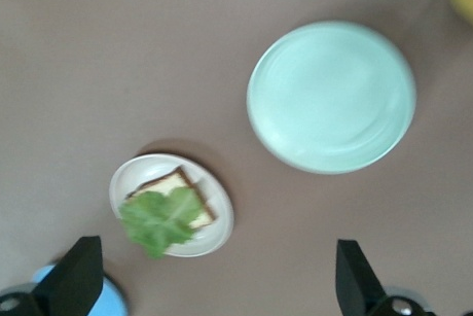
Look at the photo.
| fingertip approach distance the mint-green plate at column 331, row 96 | 0.346 m |
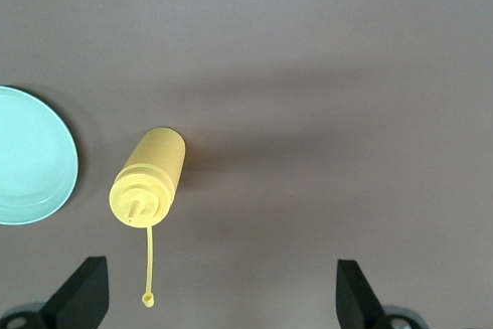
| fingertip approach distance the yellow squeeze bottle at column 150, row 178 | 0.224 m |
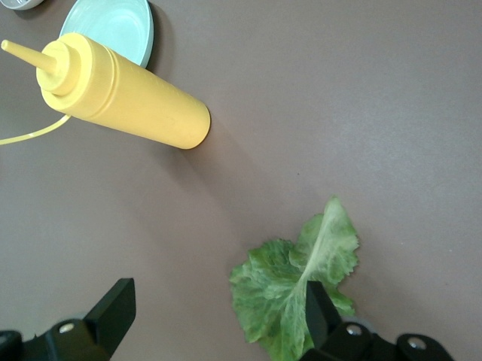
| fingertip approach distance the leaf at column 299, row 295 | 0.104 m |
